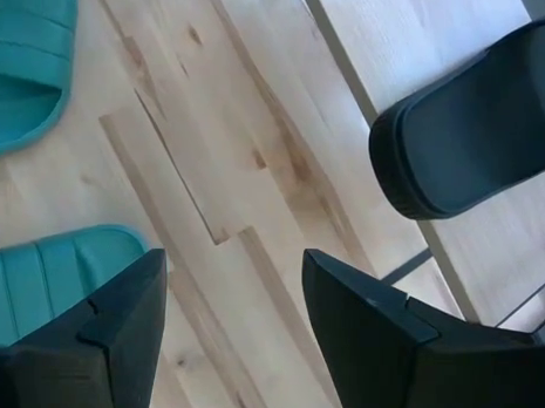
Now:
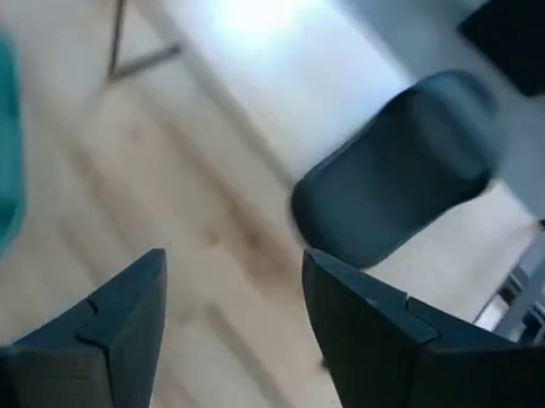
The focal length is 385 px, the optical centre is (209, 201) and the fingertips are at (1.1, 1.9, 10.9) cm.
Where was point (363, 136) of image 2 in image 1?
[467, 71]
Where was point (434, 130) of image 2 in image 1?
out of view
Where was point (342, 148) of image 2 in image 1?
[442, 81]
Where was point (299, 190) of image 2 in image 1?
[389, 120]
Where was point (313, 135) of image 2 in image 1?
[409, 61]
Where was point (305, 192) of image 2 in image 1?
[393, 127]
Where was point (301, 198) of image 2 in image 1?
[390, 129]
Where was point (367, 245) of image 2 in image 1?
[448, 194]
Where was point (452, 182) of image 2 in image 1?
out of view
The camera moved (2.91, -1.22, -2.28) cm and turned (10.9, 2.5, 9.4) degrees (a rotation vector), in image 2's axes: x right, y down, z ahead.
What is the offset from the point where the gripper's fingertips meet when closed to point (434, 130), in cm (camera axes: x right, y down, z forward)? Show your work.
Same point in image 1: out of view, so can't triangulate
Depth by eye ≈ 29.8 cm
Right of the camera ≈ 17.6 cm
Down from the camera ≈ -5.5 cm
From the fingertips = (right, down, depth) - fingertips = (17.6, -5.5, 29.8) - (1.1, 1.9, 10.9) = (16.5, -7.4, 18.9) cm
Is that point where the fingertips would close? no
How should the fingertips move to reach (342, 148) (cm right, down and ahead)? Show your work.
Same point in image 1: (442, 81)
Lens distortion: small
Corrected for the turn = (442, 81) rotated by (-10.9, -2.5, -9.4) degrees = (394, 127)
Parallax in x = 394 - 342 = 52 px
Pixels from centre = 394 - 209 = 185 px
Depth = (focal length * move right - pixels from centre * move ahead) / parallax = (385 * 2.91 - 185 * (-2.28)) / 52 = (1120.35 - (-421.8)) / 52 = 1542.15 / 52 = 29.7 cm
Right of the camera = (x - centre x) * depth / focal length = (342 - 209) * 29.7 / 385 = 10.3 cm
Down from the camera = (y - centre y) * depth / focal length = (148 - 201) * 29.7 / 385 = -4.1 cm
From the fingertips = (right, down, depth) - fingertips = (10.3, -4.1, 29.7) - (1.1, 1.9, 10.9) = (9.2, -6.0, 18.8) cm
Is that point where the fingertips would close? no
